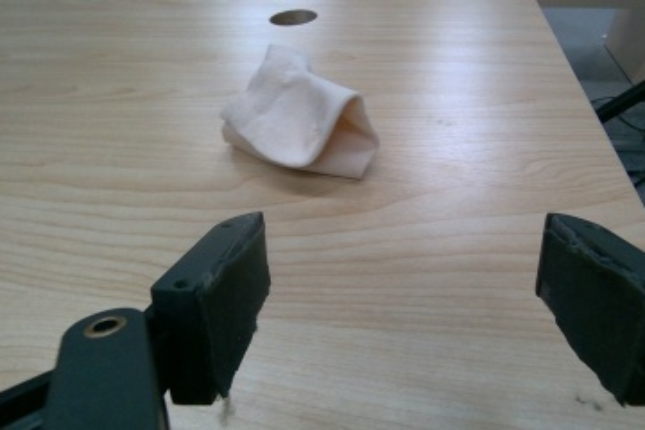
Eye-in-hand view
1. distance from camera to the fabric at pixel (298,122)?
About 20.5 cm.
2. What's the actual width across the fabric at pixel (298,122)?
4.9 cm wide.
